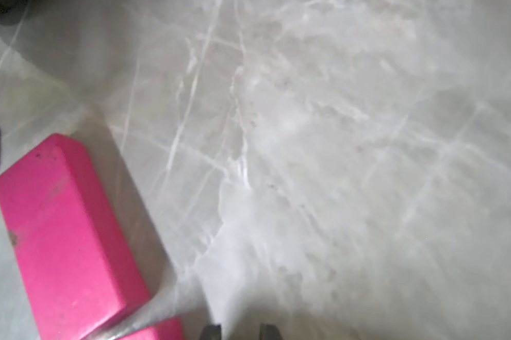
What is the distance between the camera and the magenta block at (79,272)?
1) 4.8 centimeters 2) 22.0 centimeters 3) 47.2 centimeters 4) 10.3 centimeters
4)
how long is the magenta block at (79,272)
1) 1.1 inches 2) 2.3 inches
2)
